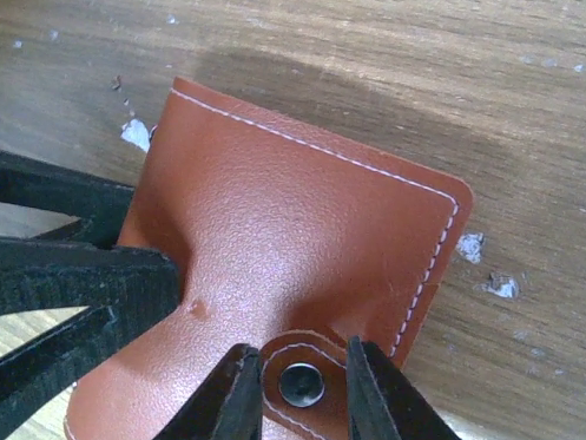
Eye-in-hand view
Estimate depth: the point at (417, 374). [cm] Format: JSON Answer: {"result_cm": 10.9}
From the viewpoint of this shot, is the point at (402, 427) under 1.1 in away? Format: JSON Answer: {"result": false}
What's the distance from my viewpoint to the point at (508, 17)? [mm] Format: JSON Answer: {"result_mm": 95}
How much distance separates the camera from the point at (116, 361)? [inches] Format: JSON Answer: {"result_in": 4.5}
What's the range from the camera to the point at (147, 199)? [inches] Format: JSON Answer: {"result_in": 4.3}
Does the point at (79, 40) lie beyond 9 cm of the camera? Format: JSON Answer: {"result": true}
